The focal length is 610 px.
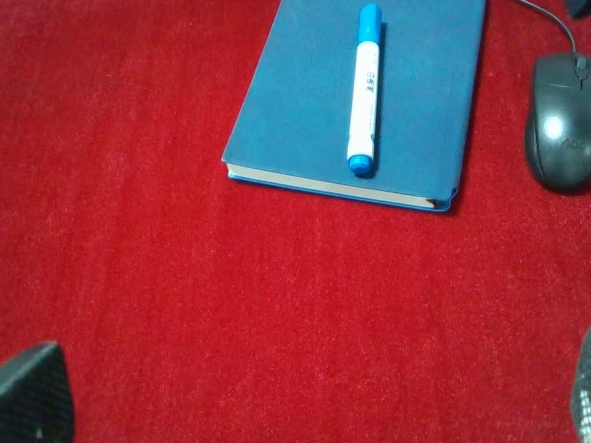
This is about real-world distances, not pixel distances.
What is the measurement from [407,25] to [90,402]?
34.0cm

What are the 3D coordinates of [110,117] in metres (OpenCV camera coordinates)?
(-0.140, -0.078, 0.461)

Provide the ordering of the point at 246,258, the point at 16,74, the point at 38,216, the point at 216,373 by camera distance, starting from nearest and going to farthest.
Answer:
the point at 216,373
the point at 246,258
the point at 38,216
the point at 16,74

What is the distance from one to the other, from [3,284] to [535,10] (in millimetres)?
436

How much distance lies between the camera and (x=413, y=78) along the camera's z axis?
43.4 centimetres

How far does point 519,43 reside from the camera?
0.46 meters

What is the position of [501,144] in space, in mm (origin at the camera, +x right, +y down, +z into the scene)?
(140, -52, 418)

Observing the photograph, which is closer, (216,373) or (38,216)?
(216,373)

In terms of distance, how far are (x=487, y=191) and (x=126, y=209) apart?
242 mm

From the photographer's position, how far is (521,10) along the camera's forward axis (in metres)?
0.48

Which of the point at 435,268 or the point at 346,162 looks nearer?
the point at 435,268

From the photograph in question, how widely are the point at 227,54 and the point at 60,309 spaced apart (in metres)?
0.23

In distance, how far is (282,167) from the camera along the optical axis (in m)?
0.40

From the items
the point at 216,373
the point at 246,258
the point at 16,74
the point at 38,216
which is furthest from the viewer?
the point at 16,74

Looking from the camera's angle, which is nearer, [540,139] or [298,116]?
[540,139]

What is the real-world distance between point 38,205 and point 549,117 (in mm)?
345

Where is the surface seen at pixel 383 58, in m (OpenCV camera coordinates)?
(0.064, -0.118, 0.445)

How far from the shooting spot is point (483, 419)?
1.073 feet

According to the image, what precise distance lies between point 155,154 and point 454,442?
27.3 cm

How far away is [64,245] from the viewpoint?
40.6 cm

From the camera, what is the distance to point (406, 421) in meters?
0.33

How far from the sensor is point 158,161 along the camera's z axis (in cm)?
43.6

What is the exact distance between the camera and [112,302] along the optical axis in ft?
1.25
